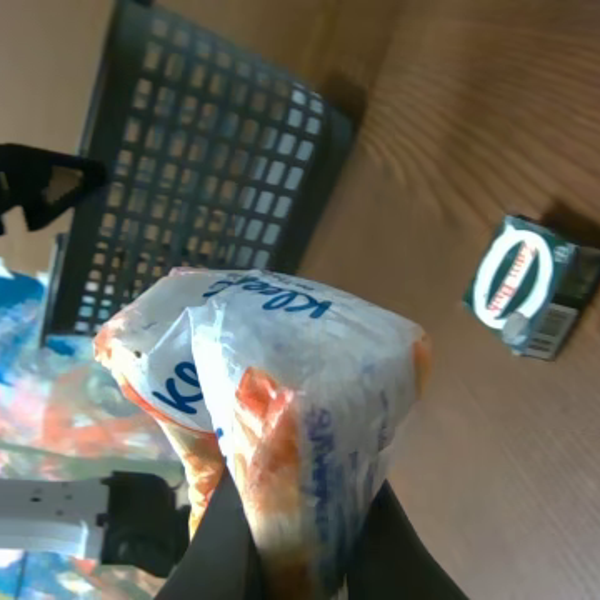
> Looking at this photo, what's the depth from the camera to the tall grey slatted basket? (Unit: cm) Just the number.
57.8
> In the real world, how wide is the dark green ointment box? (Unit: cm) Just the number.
6.4
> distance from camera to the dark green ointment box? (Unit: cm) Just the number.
27.8
